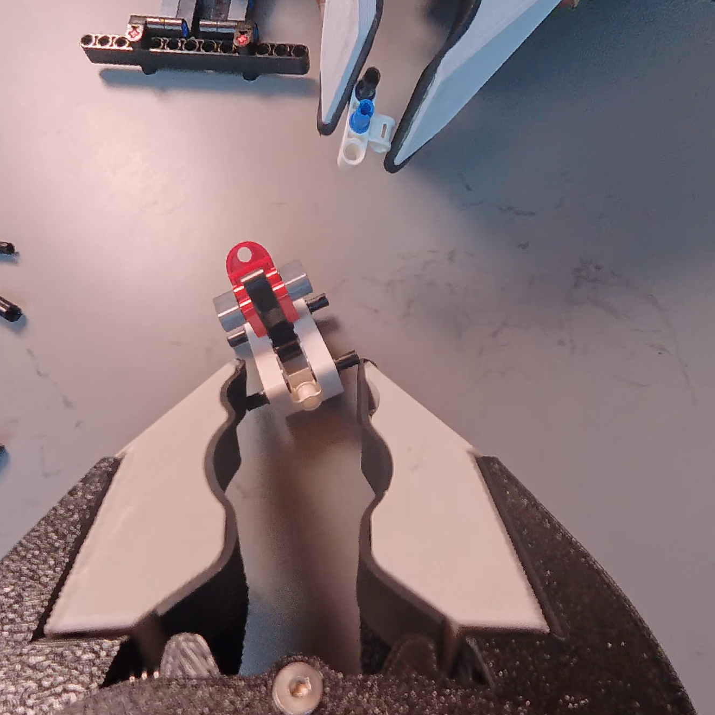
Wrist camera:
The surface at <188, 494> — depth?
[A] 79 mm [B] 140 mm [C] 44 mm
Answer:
A
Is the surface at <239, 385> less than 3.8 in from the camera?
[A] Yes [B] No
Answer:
B
